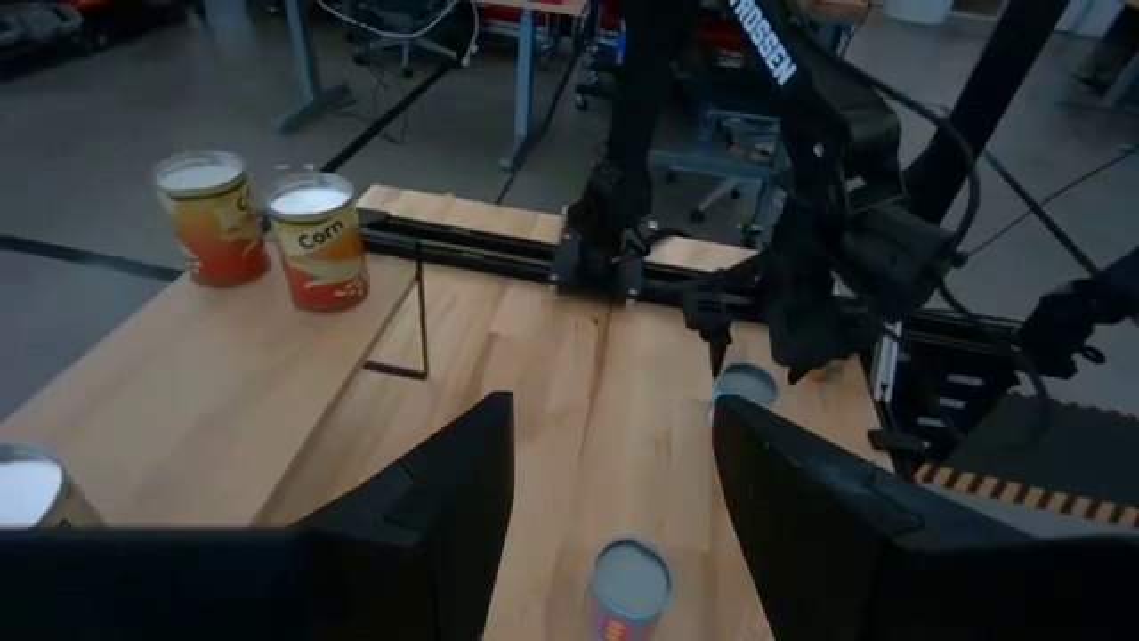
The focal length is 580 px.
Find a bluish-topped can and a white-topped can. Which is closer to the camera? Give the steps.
Bluish-topped can: pixel (630, 584), depth ≈ 44.4 cm
White-topped can: pixel (41, 497), depth ≈ 24.8 cm
Compare the depths: 24.8 < 44.4
Closer: white-topped can
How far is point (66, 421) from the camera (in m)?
0.389
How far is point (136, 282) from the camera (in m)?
2.076
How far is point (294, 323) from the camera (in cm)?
48.6
